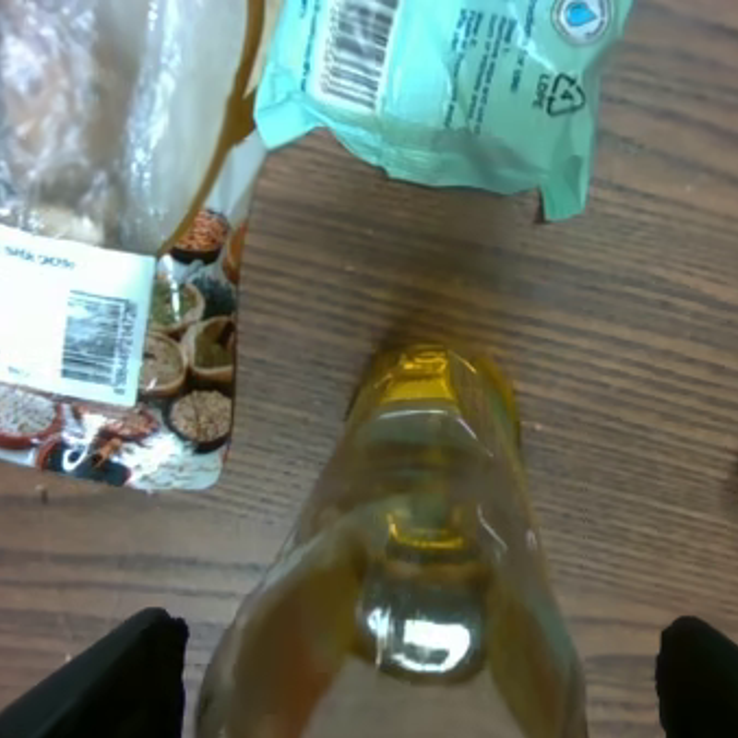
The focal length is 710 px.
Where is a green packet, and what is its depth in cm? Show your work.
Location: (448, 86)
Edges: (275, 38), (597, 111)
Apparent size = √((597 - 275)² + (111 - 38)²) = 330 px
Physical size ≈ 7.2 cm
Depth = focal length × physical size / apparent size = 710 × 7.2 / 330 = 15.5 cm
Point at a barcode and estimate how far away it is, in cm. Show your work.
Location: (354, 55)
Edges: (329, 43), (384, 56)
Apparent size = √((384 - 329)² + (56 - 43)²) = 57 px
Physical size ≈ 1.2 cm
Depth = focal length × physical size / apparent size = 710 × 1.2 / 57 = 14.9 cm
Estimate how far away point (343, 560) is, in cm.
8.8
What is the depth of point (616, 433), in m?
0.194
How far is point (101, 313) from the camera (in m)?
0.162
